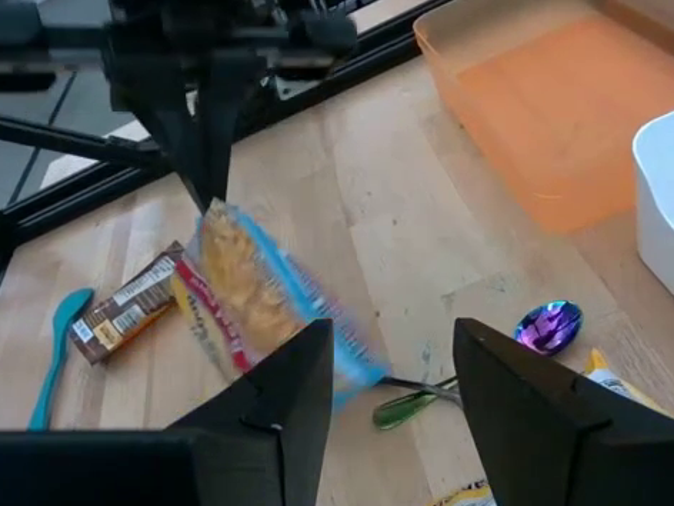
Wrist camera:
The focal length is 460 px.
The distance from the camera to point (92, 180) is 59.1 cm.
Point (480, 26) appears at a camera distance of 44.9 cm.
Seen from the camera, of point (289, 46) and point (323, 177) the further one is point (323, 177).
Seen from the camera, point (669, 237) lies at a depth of 22.9 cm.
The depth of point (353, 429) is 28.0 cm.
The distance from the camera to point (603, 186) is 28.1 cm.
